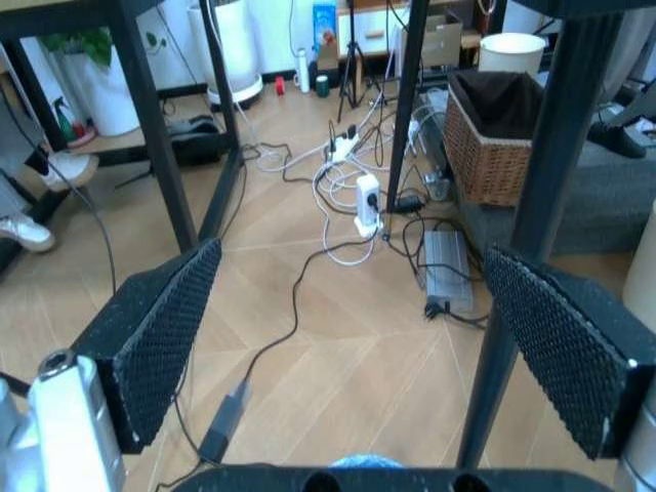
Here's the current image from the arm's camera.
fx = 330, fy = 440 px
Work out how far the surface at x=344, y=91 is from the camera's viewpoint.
around 2.28m
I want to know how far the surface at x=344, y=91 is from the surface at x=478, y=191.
around 1.39m
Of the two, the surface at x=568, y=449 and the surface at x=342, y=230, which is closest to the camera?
the surface at x=568, y=449
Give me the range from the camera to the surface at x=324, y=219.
around 1.42m
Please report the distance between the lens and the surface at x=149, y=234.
around 1.47m
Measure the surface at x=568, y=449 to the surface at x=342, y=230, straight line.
around 0.87m
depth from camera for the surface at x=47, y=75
around 2.10m
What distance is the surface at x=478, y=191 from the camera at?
around 1.12m
